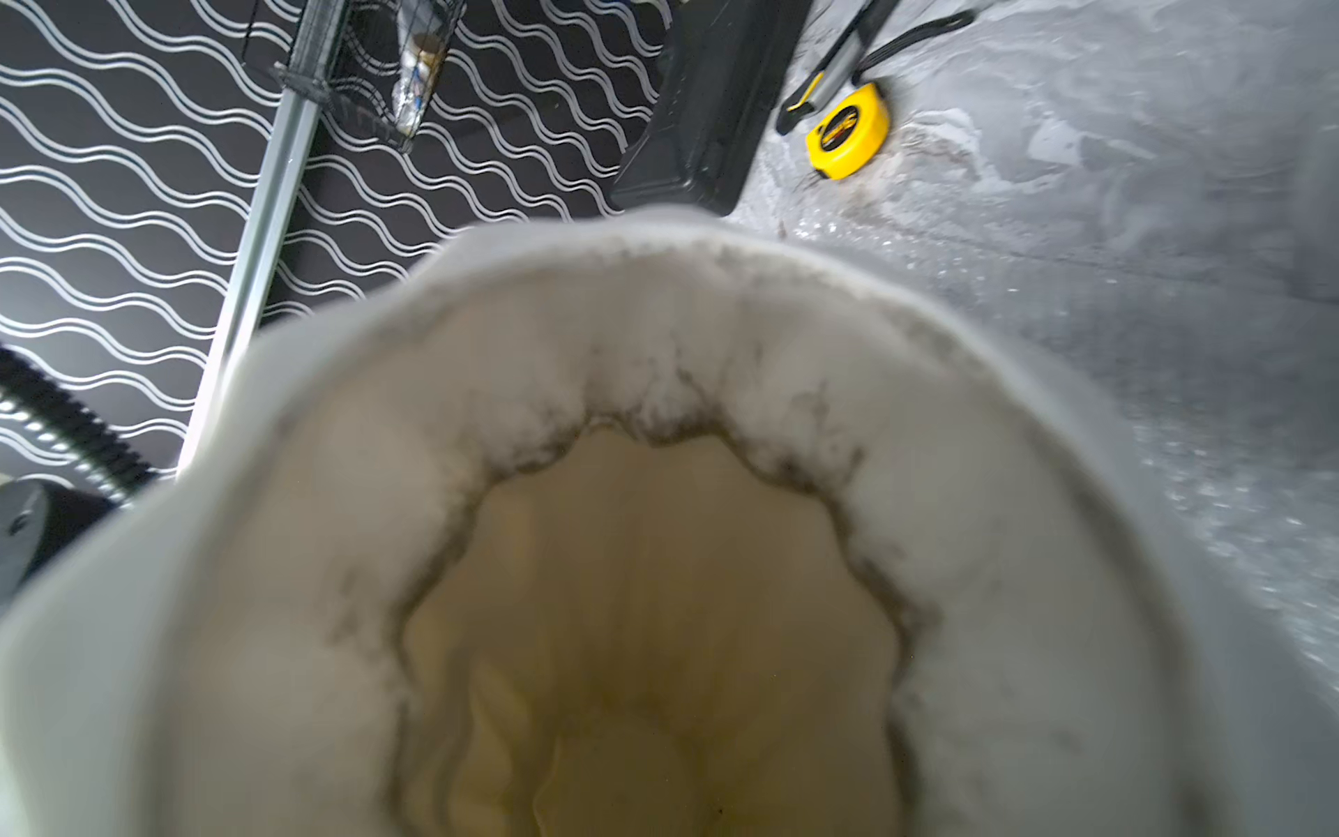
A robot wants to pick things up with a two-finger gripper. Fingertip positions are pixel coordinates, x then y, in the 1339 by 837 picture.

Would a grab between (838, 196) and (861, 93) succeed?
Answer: Yes

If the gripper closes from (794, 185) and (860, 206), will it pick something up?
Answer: No

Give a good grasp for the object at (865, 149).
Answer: [[812, 179], [902, 100]]

